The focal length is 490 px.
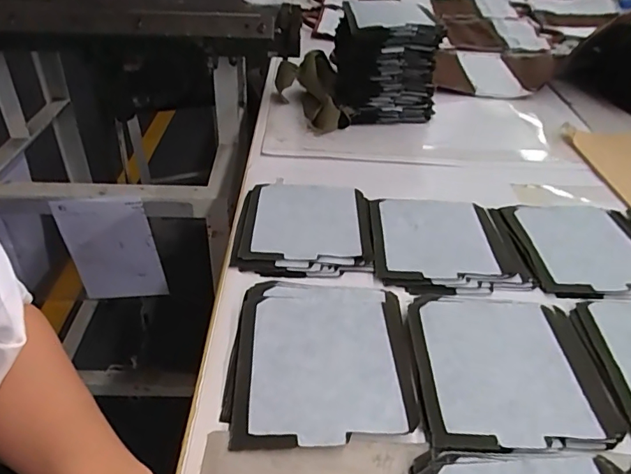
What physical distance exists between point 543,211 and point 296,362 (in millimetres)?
355

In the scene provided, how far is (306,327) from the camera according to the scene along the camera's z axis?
1.300 feet

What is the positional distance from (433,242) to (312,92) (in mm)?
355

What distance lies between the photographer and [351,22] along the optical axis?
0.686 m

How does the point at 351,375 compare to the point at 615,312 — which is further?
the point at 615,312

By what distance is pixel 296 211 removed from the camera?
1.706 ft

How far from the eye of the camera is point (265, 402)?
0.339 metres

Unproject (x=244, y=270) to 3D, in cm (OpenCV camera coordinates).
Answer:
(-6.7, 3.2, 45.6)

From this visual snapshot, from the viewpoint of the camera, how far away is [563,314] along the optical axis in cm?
43.4

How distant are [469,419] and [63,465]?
257 millimetres

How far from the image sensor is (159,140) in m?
1.584

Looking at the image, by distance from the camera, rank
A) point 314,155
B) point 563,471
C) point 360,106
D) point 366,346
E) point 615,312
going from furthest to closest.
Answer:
point 360,106, point 314,155, point 615,312, point 366,346, point 563,471

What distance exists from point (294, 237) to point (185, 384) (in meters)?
0.683

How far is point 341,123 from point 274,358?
1.376 ft

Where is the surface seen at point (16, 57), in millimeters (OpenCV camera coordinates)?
(-575, -347, 923)

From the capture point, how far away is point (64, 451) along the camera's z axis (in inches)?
11.04

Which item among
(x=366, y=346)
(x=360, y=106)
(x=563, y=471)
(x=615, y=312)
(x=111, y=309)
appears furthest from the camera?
(x=111, y=309)

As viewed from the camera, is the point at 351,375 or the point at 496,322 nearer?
the point at 351,375

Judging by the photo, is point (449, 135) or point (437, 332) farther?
point (449, 135)

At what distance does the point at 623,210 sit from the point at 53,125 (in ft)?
3.391

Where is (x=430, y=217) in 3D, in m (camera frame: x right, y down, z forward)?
(0.124, -0.021, 0.525)

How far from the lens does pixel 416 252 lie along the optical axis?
0.478m

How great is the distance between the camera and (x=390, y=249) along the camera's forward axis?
1.584ft
